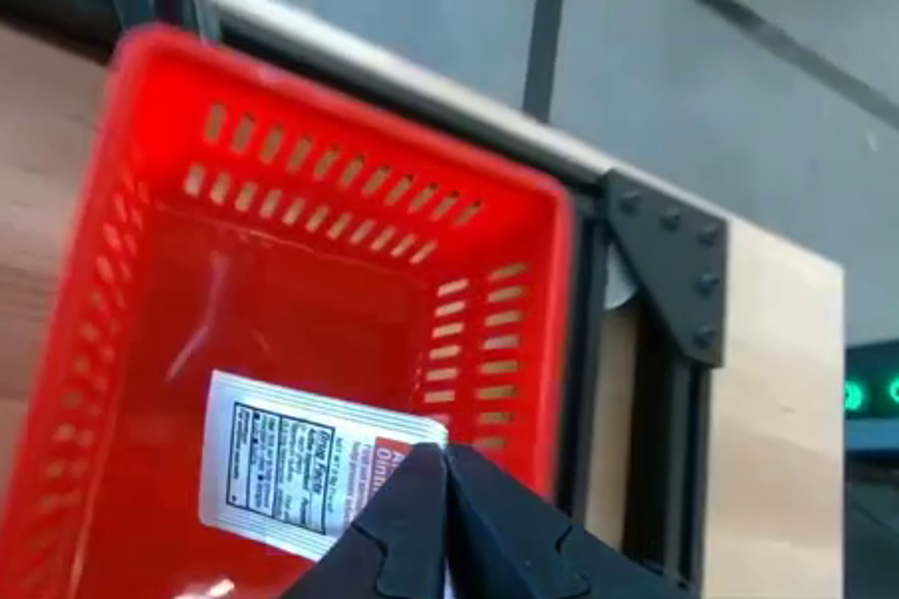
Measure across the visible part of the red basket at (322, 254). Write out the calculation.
Actual size ≈ 11.2 cm
Edges: (54, 318), (554, 445)
Apparent size = √((554 − 54)² + (445 − 318)²) = 516 px
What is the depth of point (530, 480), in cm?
15.2
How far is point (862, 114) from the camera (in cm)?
167.3
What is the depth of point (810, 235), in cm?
149.4
